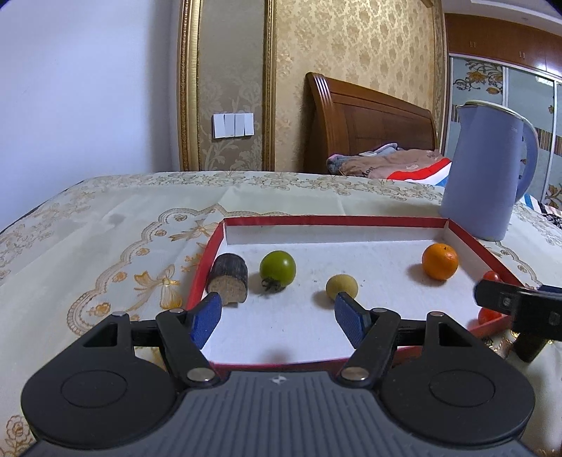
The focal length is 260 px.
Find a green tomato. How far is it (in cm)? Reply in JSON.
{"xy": [278, 267], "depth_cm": 23.2}
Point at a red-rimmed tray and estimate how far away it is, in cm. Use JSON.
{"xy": [289, 329], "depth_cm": 20.1}
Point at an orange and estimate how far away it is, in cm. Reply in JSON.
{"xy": [439, 259], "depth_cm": 24.0}
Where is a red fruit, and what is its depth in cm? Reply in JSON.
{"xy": [487, 315], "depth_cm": 17.4}
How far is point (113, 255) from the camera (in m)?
0.280
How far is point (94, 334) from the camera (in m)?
0.071
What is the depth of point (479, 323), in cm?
18.0
